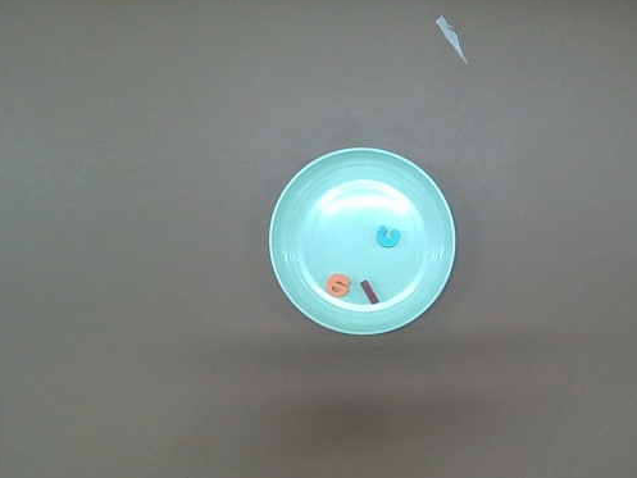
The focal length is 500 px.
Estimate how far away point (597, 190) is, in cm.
54.5
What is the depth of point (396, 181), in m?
0.53
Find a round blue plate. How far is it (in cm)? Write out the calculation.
Position in the image: (353, 192)
Endpoints: (269, 240), (454, 240)
Size in pixels = 454 - 269 = 185 px
Actual size ≈ 19.6 cm
Depth = focal length × actual size / size in pixels = 500 × 19.6 / 185 = 53.0 cm
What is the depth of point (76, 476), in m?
0.59
